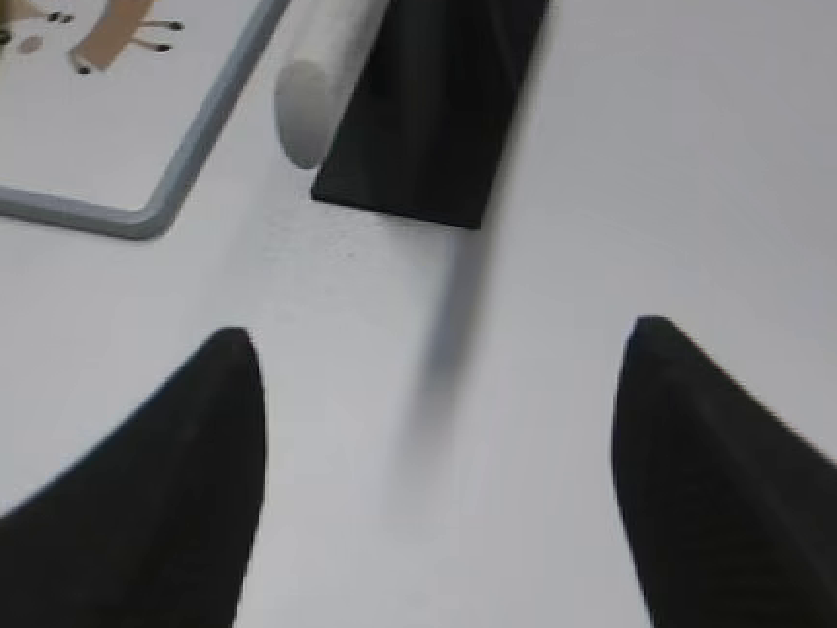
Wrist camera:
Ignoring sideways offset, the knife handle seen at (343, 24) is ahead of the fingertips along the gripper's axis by 6.8 inches.
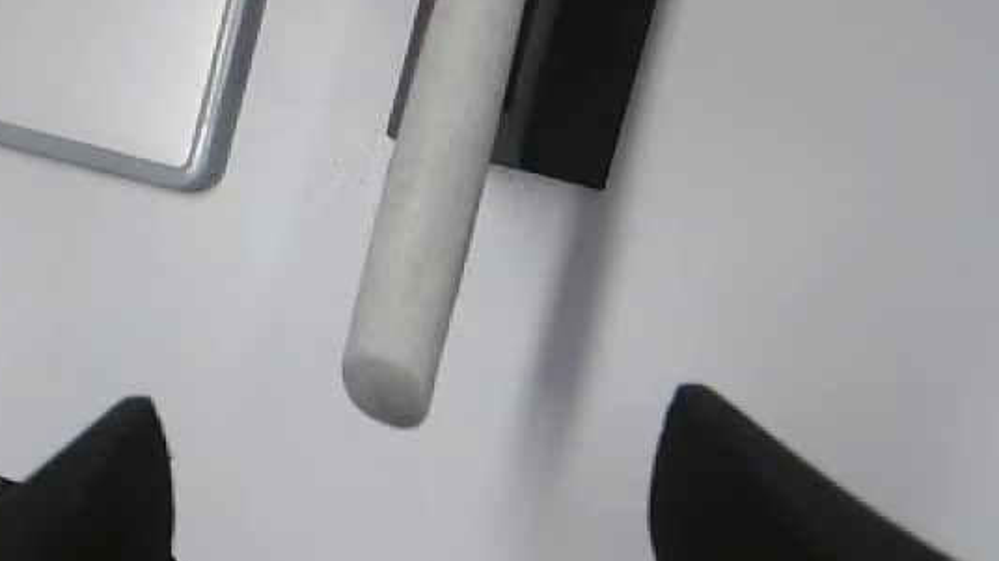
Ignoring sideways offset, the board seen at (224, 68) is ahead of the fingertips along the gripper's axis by 9.1 inches.
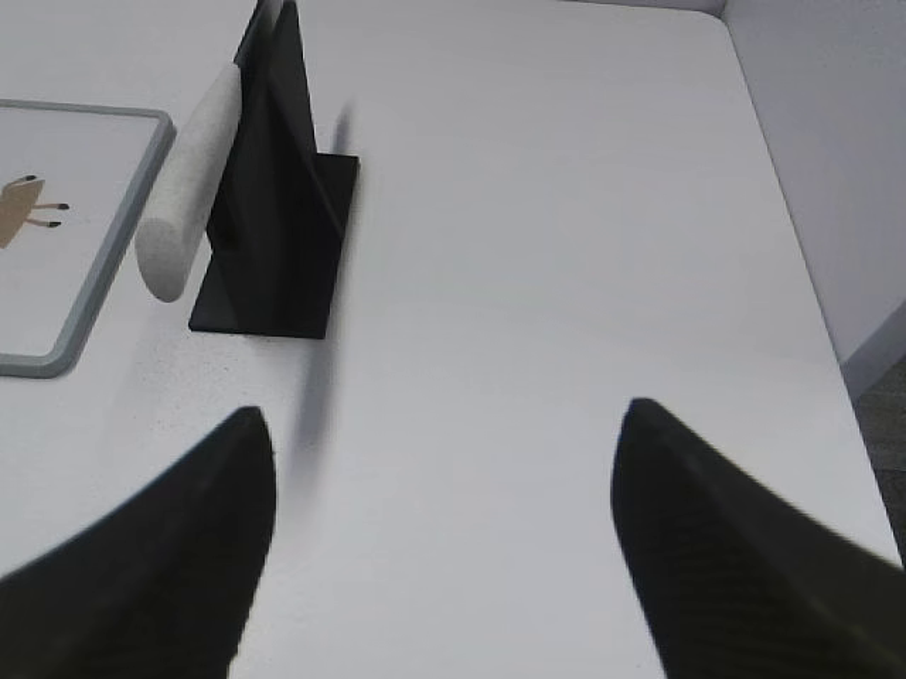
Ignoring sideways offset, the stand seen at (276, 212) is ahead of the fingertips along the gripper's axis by 11.1 inches.
